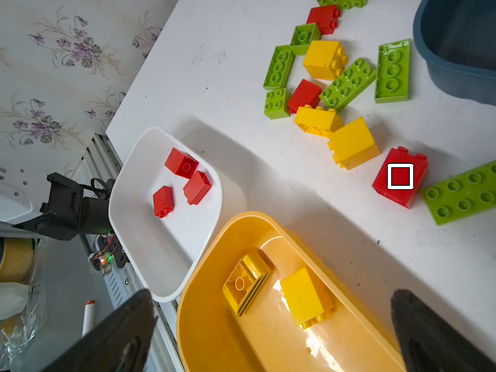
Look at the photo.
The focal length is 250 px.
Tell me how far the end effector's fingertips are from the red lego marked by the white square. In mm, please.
about 169 millimetres
